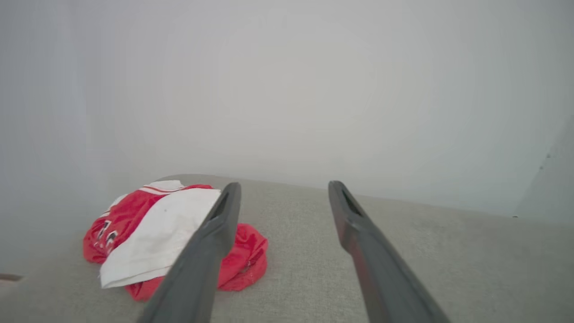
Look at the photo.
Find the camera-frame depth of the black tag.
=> not in the image
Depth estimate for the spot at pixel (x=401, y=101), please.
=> 468 millimeters
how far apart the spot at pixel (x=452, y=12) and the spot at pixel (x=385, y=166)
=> 334 millimeters
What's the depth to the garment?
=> 234 millimeters
